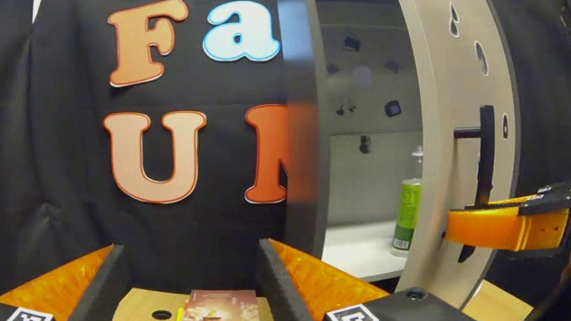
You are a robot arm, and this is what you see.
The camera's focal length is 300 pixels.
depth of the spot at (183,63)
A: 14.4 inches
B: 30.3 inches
B: 30.3 inches
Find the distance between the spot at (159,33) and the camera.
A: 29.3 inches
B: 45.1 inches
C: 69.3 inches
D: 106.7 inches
A: 29.3 inches
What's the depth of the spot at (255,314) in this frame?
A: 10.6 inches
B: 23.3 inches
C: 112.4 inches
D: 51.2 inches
B: 23.3 inches
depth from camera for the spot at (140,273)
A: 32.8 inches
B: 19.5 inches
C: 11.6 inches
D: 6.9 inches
A: 32.8 inches
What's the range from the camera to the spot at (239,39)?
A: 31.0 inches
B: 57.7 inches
A: 31.0 inches
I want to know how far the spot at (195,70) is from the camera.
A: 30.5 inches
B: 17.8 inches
A: 30.5 inches
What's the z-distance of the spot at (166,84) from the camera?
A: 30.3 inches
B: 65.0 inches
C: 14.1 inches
A: 30.3 inches
